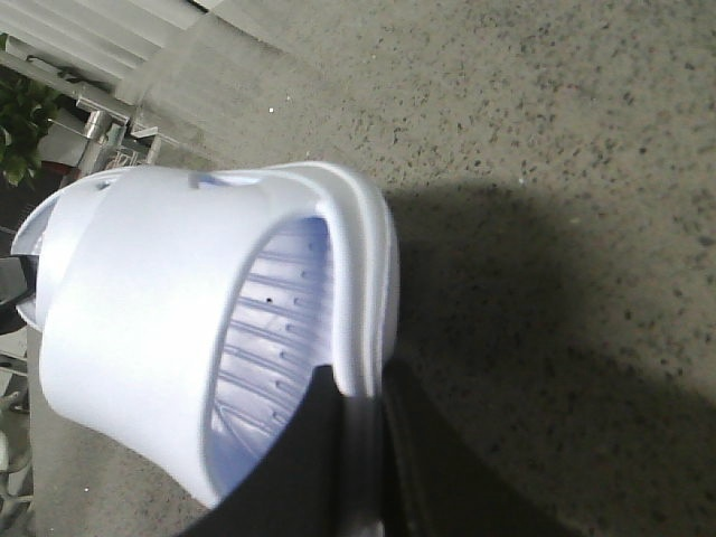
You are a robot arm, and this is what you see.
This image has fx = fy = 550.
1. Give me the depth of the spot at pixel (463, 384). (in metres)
Roughly 0.180 m.
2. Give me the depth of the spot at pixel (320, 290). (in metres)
Roughly 0.152 m.
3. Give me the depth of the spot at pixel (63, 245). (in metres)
Roughly 0.237 m.
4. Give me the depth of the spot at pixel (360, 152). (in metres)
Roughly 0.291 m.
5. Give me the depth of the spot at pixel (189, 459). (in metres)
Roughly 0.127 m.
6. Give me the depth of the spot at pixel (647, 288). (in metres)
Roughly 0.144 m.
